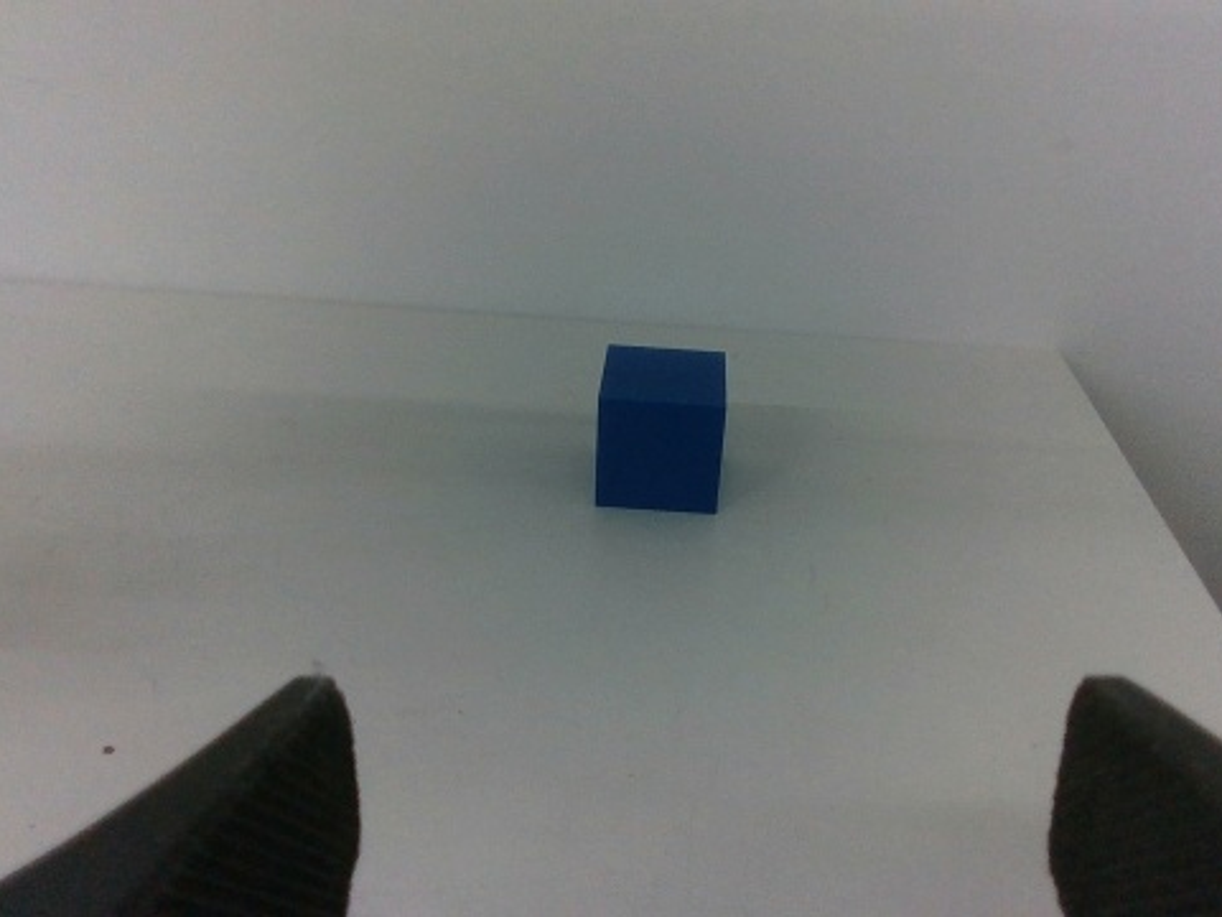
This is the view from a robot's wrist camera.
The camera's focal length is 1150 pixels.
The blue cube width? (in m) Round it.
=> 0.05
